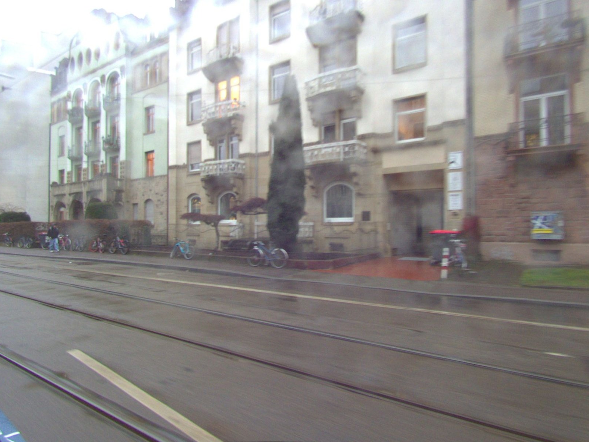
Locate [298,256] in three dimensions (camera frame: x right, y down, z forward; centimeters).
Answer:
(15, 141, 1518)

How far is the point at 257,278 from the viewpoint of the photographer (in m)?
12.0

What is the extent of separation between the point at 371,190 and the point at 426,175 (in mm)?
2573

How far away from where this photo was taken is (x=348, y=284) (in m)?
10.7

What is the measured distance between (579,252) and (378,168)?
26.8 feet

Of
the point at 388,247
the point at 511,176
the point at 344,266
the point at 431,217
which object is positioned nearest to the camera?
the point at 344,266

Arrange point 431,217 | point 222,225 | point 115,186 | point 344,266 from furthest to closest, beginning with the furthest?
point 115,186, point 431,217, point 222,225, point 344,266

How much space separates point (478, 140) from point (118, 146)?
26018 millimetres

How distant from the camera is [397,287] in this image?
10141 millimetres

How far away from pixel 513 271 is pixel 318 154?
10256 millimetres

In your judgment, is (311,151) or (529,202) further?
(311,151)

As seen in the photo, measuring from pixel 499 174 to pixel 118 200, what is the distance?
85.2 ft

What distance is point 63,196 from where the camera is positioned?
31519mm

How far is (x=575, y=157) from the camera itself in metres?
14.0

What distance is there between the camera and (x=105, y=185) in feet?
91.3

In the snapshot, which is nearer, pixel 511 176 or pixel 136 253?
pixel 511 176

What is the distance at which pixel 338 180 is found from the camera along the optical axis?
61.5 feet

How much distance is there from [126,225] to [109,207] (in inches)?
73.7

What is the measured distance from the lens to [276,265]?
13725mm

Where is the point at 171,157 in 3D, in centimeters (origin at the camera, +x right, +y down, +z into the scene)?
(-896, -451, 2626)

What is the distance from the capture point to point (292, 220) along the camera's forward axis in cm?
1425

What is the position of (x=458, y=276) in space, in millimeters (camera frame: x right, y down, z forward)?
(4915, 1622, 11339)

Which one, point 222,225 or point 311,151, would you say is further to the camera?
point 222,225
